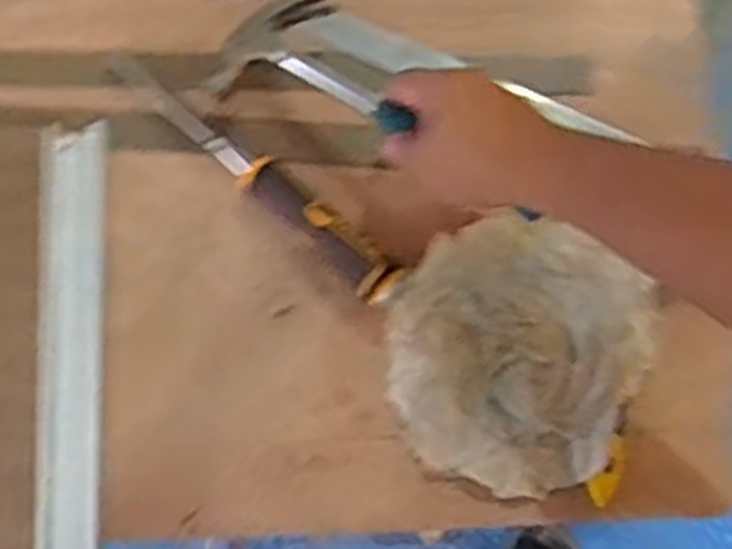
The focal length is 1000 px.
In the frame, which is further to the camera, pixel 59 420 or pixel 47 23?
pixel 47 23

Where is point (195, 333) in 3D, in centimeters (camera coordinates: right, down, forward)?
(-11.5, 4.0, 67.9)

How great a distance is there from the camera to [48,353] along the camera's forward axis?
654 mm

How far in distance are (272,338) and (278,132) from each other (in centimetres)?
14.4

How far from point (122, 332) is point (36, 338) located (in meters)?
0.055

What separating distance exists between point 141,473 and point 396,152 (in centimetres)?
26.3

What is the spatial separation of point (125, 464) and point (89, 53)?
0.288 meters

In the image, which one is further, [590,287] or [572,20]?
[572,20]

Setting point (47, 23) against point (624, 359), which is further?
point (47, 23)

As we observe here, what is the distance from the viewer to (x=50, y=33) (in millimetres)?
724

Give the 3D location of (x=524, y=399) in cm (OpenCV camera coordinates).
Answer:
(10.0, 7.9, 63.5)

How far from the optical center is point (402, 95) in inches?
24.16

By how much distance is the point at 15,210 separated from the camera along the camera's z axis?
0.685 meters

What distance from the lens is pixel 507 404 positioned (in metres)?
0.636

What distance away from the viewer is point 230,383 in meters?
0.670

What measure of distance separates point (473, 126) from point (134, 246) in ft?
0.868

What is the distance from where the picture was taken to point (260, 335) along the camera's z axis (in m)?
0.675

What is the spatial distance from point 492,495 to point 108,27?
429 millimetres

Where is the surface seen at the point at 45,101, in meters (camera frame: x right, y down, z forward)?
(-0.223, -0.121, 0.701)

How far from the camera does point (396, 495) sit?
0.643 metres

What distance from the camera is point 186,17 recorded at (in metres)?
0.738
